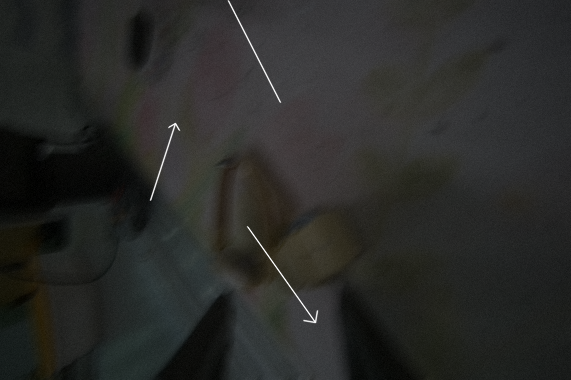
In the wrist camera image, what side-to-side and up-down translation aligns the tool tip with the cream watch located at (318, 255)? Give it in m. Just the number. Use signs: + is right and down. 0.010, -0.041
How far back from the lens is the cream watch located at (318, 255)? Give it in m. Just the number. 0.063
